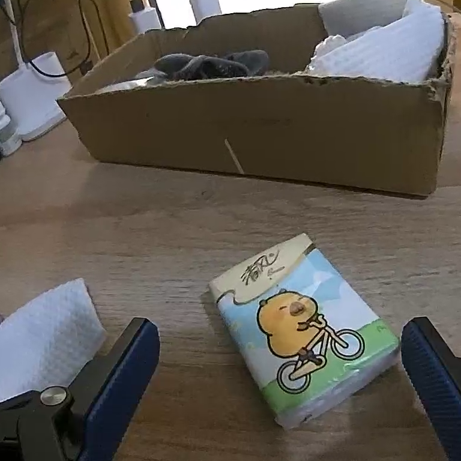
Prompt: Was the camera aimed too far right to have the desk lamp centred?
Response: Yes

Prompt: Does the desk lamp fall inside the left half of the frame?
Response: Yes

Prompt: Does `assert z(the desk lamp) <= z(the tissue pack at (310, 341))` pass, with z the distance along the camera's optical axis?
Response: No

Prompt: Would the tissue pack have to move rightward in the picture to reach its centre?
Response: No

Prompt: Sorting by position in the frame with the lowest in the image listed first, which of the tissue pack or the desk lamp comes first?
Response: The tissue pack

Prompt: Taking image rows numbered from the bottom, is the row of the desk lamp minus the row of the tissue pack positive or negative?
Response: Positive

